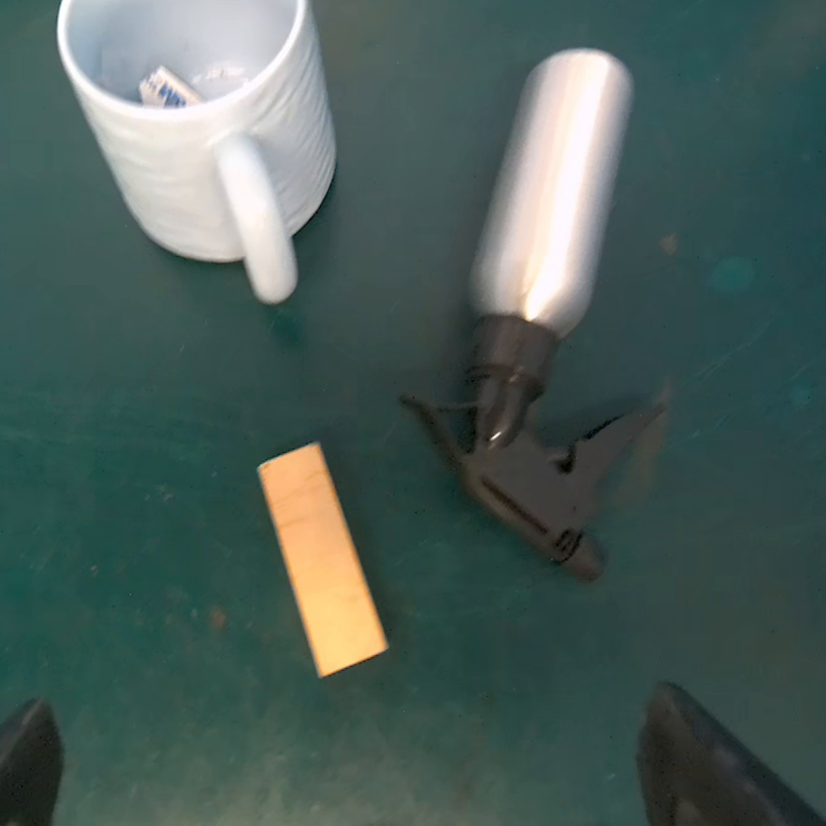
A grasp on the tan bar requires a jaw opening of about 26 mm.
